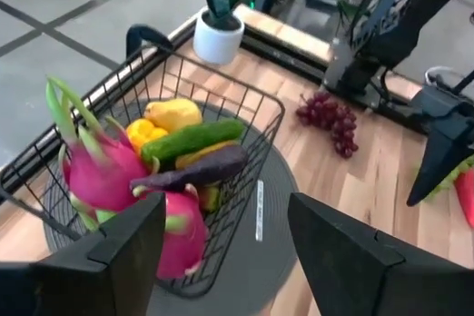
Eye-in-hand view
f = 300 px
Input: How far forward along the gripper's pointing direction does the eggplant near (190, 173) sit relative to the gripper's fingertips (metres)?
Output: About 0.215 metres.
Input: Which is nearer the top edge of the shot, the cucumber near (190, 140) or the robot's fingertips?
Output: The cucumber near (190, 140).
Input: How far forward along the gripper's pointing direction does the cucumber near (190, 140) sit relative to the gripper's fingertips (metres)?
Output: About 0.263 metres.
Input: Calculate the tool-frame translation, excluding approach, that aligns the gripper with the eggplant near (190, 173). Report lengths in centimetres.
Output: 2.9 centimetres to the left, 8.0 centimetres down.
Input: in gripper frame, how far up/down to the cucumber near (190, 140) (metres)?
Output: 0.055 metres down.
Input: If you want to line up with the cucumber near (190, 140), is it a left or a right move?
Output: Left.
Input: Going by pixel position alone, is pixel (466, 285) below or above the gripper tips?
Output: Below.
